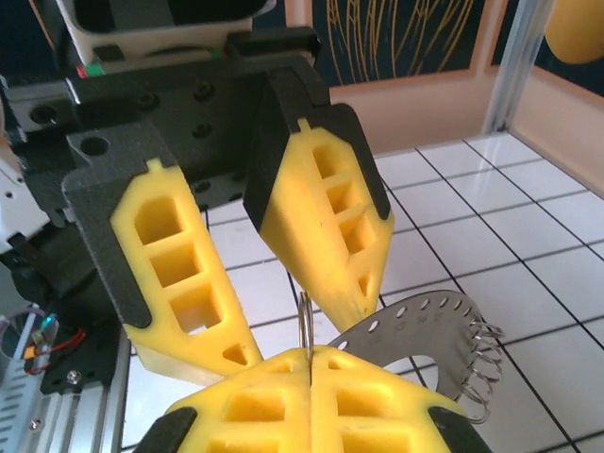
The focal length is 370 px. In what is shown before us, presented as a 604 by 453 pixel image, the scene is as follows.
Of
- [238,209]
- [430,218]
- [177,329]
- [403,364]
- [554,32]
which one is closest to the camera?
[177,329]

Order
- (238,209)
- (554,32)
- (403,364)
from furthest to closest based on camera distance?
(554,32), (238,209), (403,364)

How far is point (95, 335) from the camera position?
0.428 metres

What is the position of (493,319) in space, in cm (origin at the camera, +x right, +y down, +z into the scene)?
(22.1, 10.3, 42.7)

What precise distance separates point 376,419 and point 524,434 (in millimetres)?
370

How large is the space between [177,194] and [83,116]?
32 mm

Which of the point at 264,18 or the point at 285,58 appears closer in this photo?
the point at 285,58

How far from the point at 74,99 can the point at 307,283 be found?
3.45 inches

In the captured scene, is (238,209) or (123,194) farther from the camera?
(238,209)

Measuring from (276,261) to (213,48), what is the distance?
0.405 m

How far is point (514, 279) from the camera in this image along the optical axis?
0.468 m

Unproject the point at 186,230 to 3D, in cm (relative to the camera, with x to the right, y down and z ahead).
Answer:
(-2.9, 0.0, 9.3)

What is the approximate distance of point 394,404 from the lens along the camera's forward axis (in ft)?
0.221

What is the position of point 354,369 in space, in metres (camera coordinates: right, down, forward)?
(0.011, 0.029, 0.077)

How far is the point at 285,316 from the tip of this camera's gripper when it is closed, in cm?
36.0

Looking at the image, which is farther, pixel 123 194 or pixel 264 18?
pixel 264 18

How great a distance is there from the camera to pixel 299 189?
0.380 ft

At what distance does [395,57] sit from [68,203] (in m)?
0.693

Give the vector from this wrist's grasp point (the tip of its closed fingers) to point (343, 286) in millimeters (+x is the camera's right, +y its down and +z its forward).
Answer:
(10, -18, 19)

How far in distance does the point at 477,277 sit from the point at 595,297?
0.434 ft

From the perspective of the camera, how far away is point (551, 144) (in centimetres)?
69.6

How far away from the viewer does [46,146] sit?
0.358ft

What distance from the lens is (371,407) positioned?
72 millimetres

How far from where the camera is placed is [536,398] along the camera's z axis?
359 millimetres

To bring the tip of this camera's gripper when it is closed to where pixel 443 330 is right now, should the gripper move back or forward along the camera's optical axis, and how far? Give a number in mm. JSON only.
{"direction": "forward", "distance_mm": 39}

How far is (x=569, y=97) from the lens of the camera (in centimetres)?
64.0

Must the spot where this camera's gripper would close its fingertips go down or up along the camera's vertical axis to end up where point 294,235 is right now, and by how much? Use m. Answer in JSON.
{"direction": "up", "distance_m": 0.033}
